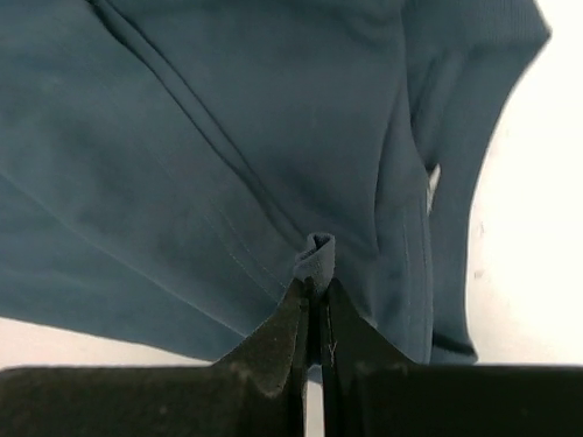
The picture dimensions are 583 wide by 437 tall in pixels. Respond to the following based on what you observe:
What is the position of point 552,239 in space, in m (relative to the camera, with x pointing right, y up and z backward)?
(0.110, -0.009, -0.187)

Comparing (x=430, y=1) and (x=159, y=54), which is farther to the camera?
(x=159, y=54)

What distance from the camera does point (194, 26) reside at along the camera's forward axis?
182mm

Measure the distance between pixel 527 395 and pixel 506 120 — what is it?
0.537 feet

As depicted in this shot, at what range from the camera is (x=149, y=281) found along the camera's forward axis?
236 mm

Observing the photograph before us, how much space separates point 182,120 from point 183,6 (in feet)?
0.148

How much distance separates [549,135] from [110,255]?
207 mm

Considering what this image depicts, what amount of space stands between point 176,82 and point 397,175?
9.8 centimetres

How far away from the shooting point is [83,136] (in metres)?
0.210

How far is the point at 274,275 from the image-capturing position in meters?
0.210

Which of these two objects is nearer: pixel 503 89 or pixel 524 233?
pixel 503 89

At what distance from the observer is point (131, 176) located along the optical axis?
21.3cm

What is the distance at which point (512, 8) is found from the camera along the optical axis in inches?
5.81

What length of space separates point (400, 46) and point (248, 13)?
59 mm

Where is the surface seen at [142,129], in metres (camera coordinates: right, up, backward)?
(-0.065, 0.039, -0.204)

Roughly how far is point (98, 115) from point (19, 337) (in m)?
0.176

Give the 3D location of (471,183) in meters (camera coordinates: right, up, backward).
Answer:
(0.072, 0.014, -0.179)

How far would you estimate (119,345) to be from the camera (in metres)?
0.277

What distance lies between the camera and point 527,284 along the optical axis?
198 mm

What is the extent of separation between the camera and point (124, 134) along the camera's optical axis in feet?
0.677
